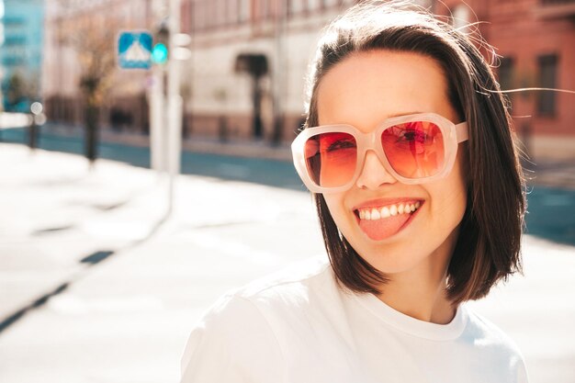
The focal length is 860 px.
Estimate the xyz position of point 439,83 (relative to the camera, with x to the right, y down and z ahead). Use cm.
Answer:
(33, -23, 186)

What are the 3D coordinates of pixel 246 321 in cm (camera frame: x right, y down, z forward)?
(-7, 23, 150)

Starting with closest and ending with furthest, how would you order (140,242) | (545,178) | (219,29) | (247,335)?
(247,335), (140,242), (545,178), (219,29)

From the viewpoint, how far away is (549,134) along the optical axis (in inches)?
1185

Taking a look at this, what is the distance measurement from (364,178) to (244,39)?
4946 centimetres

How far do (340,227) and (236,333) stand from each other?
49cm

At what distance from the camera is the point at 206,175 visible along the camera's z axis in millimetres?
22500

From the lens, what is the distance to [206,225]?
1253cm

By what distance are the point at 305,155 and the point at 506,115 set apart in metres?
0.47

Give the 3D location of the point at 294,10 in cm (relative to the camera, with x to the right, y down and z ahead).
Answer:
(36, -956, 4525)

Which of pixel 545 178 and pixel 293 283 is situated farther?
pixel 545 178

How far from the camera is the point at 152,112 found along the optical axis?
2280 centimetres

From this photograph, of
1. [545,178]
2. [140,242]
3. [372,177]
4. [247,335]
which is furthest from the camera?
[545,178]

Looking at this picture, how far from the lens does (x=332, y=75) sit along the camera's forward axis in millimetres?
1843

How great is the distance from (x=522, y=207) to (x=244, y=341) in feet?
2.81

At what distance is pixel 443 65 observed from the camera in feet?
6.12

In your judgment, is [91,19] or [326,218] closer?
[326,218]

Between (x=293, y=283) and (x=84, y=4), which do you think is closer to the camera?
(x=293, y=283)

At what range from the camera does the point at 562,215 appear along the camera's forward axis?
14.2 metres

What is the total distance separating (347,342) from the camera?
1610 millimetres

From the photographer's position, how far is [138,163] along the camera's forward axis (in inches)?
1089

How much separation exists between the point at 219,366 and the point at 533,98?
29049mm

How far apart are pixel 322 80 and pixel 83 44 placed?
35.1 metres
